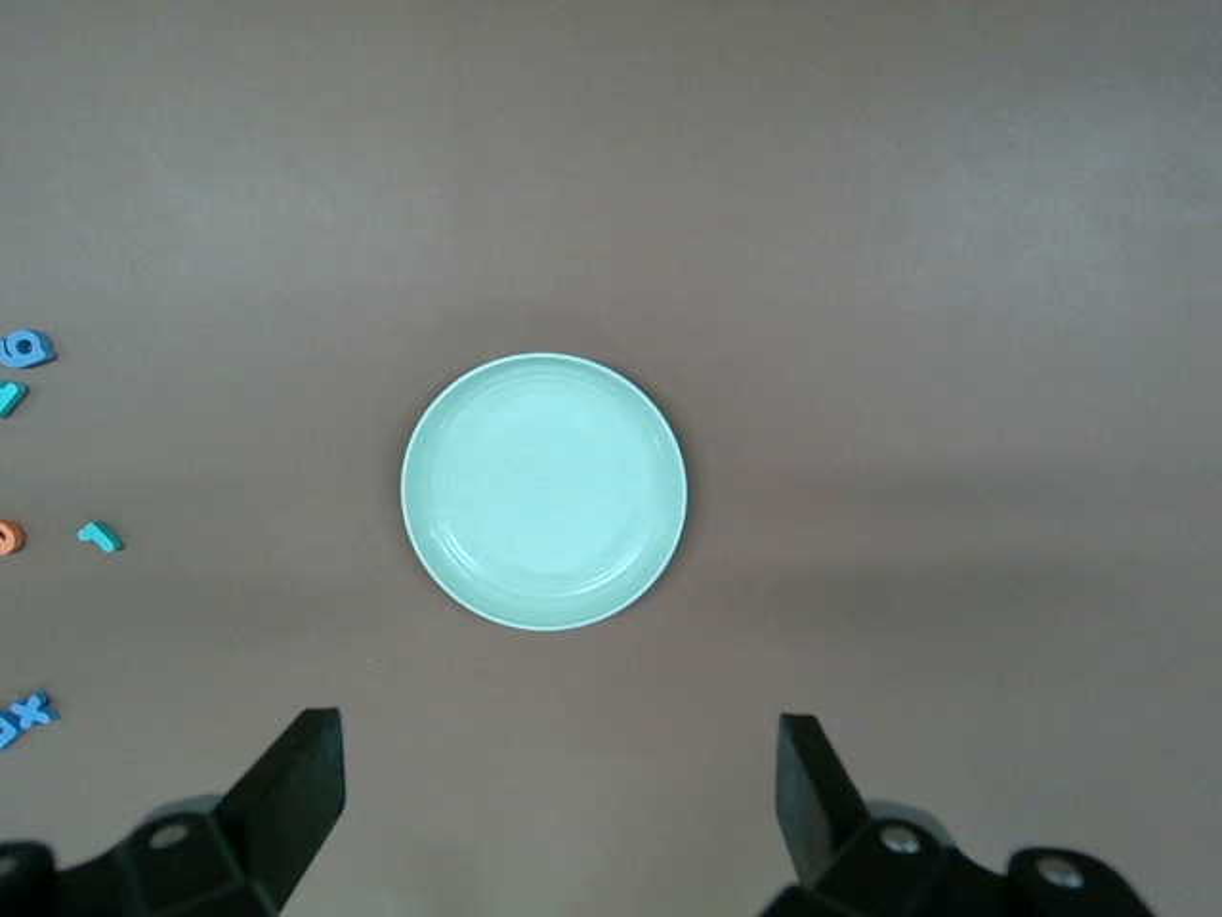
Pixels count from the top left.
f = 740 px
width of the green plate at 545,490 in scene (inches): 7.8
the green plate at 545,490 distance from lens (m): 0.533
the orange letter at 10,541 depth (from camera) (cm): 53.9
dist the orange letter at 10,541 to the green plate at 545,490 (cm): 39.7
